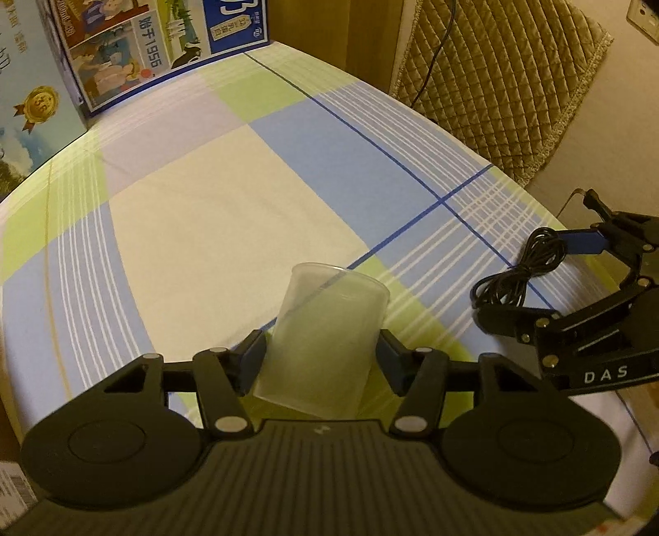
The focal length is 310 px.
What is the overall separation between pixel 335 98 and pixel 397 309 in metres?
0.226

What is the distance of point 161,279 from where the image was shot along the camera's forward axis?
17.6cm

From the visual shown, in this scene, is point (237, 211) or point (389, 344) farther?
point (237, 211)

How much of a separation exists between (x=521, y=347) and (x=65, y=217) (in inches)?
14.50

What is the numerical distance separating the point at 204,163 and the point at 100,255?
0.111 meters

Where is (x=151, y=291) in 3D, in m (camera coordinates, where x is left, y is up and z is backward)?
(0.107, -0.018, -0.171)

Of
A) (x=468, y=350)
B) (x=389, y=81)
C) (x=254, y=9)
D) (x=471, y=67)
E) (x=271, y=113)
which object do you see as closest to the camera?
(x=468, y=350)

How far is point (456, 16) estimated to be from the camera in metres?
0.447

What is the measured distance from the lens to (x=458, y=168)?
9.30 inches

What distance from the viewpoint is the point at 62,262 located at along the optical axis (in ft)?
0.583

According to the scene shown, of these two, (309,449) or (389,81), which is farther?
(389,81)

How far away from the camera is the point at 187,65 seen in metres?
0.321

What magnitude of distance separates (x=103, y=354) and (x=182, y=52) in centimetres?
36.8

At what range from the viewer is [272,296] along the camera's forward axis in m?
0.173

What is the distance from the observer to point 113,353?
14.9 cm

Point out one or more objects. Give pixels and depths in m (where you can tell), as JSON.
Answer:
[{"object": "clear plastic cup", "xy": [325, 313]}, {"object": "checked tablecloth", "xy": [206, 215], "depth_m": 0.202}]

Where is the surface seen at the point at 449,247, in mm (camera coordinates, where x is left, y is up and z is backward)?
(-86, 10, -194)

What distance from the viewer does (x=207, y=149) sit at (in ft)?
0.782
